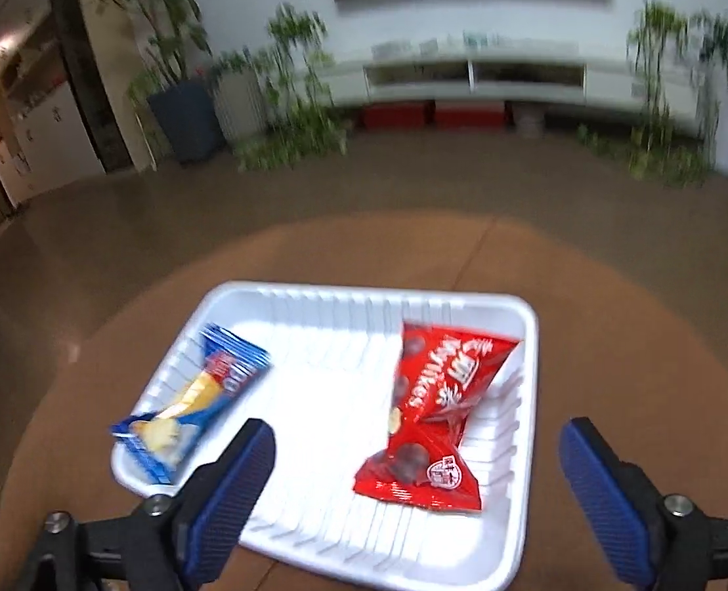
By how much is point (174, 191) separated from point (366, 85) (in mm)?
1199

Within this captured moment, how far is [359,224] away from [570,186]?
1.16 m

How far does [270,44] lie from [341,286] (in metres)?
2.15

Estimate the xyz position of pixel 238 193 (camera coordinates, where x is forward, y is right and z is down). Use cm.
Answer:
(178.0, -59.5, -47.8)

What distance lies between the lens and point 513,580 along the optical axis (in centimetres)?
14.8

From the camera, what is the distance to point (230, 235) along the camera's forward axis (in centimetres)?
150.4

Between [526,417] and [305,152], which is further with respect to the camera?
[305,152]

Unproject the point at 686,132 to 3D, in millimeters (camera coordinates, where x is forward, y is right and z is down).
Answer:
(1218, 1362, -746)

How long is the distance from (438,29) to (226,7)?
1.23 metres

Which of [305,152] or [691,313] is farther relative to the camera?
[305,152]

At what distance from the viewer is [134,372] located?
0.33 metres

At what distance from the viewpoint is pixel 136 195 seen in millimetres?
2254

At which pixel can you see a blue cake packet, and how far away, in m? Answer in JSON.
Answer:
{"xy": [197, 403], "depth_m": 0.241}

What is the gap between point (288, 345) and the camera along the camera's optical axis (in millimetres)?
305

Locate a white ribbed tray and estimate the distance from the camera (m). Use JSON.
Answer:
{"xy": [348, 301], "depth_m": 0.284}

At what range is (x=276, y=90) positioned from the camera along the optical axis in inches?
70.33

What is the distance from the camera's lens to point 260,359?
0.28 m

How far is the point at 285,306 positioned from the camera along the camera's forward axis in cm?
31.1
